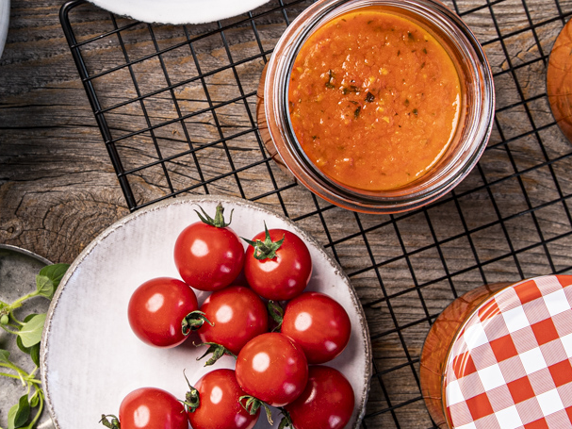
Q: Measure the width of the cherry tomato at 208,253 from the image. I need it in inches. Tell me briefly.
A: Just about 1.1 inches.
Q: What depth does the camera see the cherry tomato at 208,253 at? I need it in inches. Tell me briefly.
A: 16.3 inches.
